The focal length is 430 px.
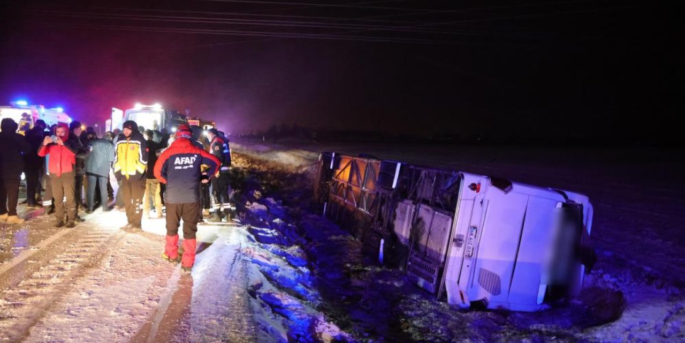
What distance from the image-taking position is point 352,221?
10039 mm

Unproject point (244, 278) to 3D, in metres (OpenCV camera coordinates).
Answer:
(-1.27, 1.39, 5.57)

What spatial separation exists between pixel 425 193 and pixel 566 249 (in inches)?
87.3

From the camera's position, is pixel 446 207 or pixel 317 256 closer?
pixel 446 207

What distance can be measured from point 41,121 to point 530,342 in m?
10.7

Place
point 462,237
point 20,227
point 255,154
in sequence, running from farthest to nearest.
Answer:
point 255,154 → point 20,227 → point 462,237

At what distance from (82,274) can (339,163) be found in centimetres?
702

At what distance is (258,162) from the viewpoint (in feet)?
96.1

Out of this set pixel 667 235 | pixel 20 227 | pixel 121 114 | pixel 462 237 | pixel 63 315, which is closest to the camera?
pixel 63 315

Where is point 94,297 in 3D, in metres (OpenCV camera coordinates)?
(-2.73, 1.39, 4.72)

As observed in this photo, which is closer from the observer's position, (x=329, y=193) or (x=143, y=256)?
(x=143, y=256)

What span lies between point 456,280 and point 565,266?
1.68 metres

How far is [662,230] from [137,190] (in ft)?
38.1

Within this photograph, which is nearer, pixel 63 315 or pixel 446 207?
pixel 63 315

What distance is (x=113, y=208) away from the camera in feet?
31.4

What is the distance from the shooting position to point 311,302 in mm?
5824

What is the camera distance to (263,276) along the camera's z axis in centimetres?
593

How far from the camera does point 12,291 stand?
478cm

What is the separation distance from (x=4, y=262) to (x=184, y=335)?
135 inches

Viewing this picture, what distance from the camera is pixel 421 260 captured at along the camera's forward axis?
22.2 ft

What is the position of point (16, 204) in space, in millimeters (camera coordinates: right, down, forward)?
(-5874, 593, 7707)

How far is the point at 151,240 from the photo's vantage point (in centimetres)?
696

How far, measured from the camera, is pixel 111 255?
613cm
